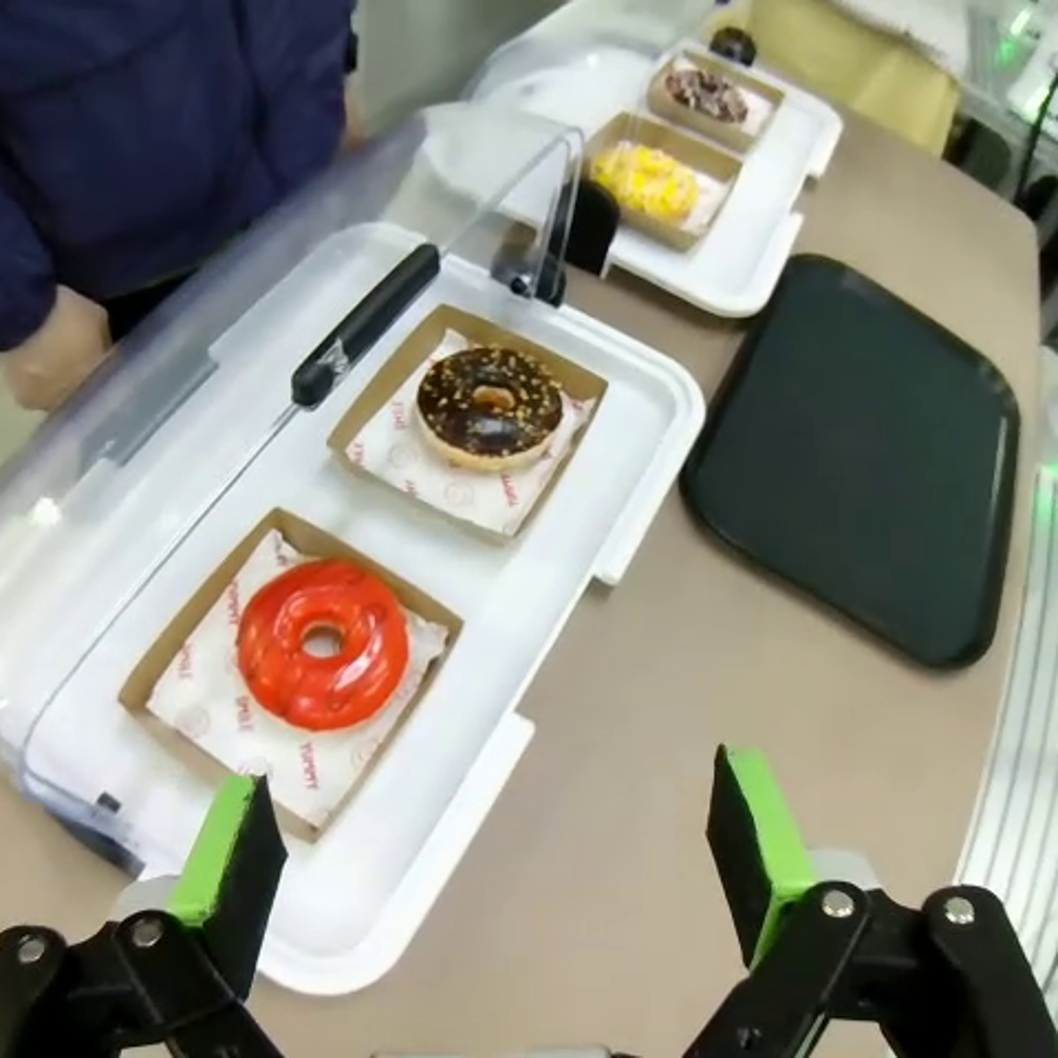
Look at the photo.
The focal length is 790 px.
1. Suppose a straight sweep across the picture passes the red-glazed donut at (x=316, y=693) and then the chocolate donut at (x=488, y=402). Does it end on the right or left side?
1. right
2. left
1
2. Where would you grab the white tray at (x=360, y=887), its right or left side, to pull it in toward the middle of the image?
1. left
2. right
2
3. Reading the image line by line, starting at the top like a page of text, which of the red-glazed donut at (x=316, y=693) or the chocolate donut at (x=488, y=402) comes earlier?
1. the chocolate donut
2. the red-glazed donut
1
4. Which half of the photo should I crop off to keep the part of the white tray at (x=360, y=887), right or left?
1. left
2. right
2
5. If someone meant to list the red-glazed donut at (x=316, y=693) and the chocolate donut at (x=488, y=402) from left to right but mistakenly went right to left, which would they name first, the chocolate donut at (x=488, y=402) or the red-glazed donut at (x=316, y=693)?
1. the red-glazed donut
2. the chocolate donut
2
